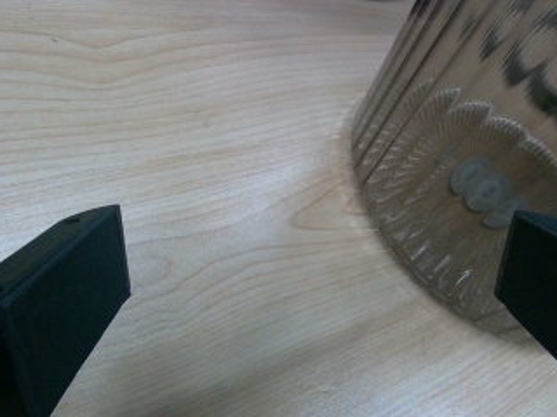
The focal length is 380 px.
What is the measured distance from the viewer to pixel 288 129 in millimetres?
192

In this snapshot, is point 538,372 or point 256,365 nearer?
point 256,365

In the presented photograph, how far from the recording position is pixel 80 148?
15.0 centimetres

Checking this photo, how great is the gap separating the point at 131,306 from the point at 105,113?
8.7 centimetres

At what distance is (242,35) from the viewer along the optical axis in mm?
223

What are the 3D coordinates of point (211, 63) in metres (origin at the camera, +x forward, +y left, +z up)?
(0.201, 0.036, 0.078)

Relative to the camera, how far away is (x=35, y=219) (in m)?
0.130

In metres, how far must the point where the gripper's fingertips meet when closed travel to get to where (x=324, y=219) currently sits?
0.055

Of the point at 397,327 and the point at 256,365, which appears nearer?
the point at 256,365

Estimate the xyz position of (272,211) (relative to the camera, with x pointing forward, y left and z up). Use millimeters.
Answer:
(162, 3, -1)

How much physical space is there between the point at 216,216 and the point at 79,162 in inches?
2.26

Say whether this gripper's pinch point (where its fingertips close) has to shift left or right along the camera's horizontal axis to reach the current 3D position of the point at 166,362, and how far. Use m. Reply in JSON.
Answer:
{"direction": "left", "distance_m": 0.045}

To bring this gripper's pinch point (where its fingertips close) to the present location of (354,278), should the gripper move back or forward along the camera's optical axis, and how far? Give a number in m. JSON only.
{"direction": "forward", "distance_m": 0.043}

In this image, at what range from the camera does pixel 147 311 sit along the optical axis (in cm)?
12.5

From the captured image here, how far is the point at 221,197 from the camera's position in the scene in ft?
0.518

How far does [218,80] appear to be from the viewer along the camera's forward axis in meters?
0.196

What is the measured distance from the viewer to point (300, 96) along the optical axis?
209mm

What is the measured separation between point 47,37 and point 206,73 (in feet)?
0.245

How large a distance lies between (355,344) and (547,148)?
91 millimetres

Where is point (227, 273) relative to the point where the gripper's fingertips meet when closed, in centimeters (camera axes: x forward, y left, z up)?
(2.7, 2.8, -1.7)

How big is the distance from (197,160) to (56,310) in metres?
0.109

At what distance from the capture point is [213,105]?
0.607 feet

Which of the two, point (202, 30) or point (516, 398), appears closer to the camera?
point (516, 398)

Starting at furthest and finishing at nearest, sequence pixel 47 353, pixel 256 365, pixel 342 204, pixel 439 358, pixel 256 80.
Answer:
1. pixel 256 80
2. pixel 342 204
3. pixel 439 358
4. pixel 256 365
5. pixel 47 353

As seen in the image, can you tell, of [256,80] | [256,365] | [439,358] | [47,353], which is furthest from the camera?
[256,80]

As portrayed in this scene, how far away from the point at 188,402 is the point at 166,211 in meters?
0.069

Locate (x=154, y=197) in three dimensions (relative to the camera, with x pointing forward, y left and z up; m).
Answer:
(0.149, 0.049, 0.004)
